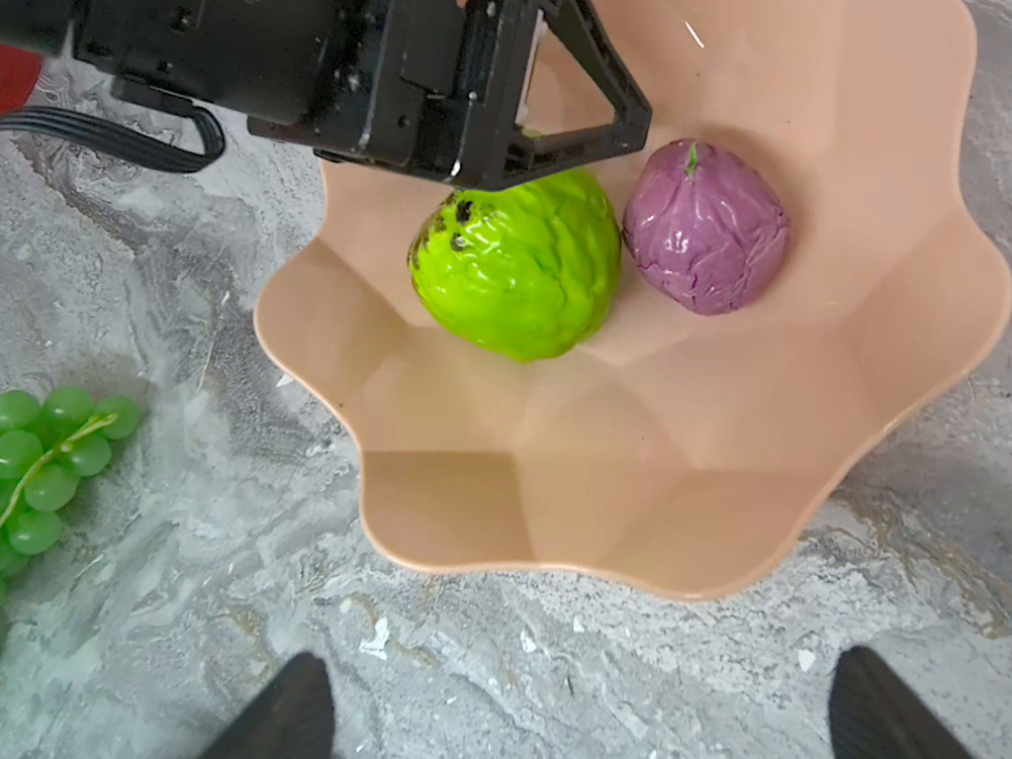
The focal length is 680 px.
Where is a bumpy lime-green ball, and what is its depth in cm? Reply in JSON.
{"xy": [517, 255], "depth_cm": 23.0}
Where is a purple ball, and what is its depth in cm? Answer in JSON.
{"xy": [706, 225], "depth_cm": 22.4}
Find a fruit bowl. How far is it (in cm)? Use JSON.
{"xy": [645, 461], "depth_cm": 23.1}
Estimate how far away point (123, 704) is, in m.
0.276
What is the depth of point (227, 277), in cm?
34.6
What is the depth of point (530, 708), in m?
0.235
